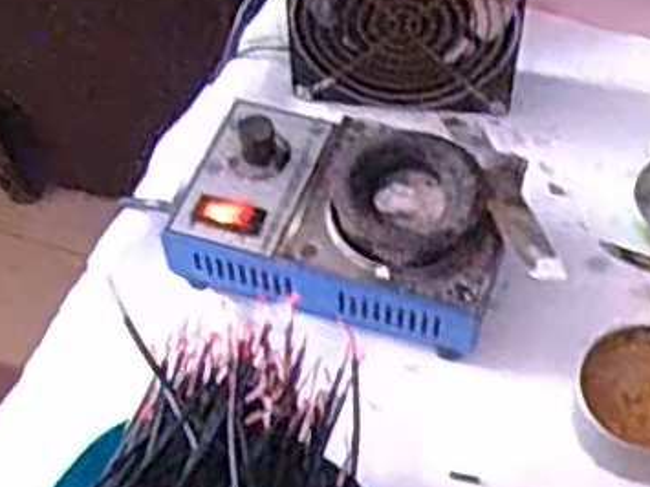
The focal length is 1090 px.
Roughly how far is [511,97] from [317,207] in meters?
0.151

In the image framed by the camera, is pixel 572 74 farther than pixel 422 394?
Yes

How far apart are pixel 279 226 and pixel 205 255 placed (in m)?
0.036

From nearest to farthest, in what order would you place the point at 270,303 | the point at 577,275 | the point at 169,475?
the point at 169,475 < the point at 270,303 < the point at 577,275

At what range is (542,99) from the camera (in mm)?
599

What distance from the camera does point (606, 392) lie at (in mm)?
470

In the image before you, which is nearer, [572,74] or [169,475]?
[169,475]

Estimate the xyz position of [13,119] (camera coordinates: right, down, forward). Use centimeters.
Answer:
(-35.9, -14.3, 128.6)

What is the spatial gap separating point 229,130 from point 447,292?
0.137m

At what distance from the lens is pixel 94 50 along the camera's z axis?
4.159 ft

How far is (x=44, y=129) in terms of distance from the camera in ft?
4.297

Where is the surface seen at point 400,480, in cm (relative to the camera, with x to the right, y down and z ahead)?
(3.2, 10.0, 45.7)

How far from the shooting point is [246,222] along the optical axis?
0.505 m

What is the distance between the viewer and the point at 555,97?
1.969 feet

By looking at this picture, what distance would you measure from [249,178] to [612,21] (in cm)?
24.6

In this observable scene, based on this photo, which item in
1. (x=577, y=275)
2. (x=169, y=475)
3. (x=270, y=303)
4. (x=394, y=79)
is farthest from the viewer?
(x=394, y=79)

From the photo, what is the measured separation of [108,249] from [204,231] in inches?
2.54

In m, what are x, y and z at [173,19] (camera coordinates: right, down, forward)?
(-0.175, -0.260, 1.283)

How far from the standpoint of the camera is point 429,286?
0.477 m

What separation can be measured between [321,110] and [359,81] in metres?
0.029

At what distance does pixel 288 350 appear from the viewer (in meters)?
0.454

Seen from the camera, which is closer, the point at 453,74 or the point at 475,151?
the point at 475,151

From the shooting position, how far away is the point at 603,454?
46.8cm
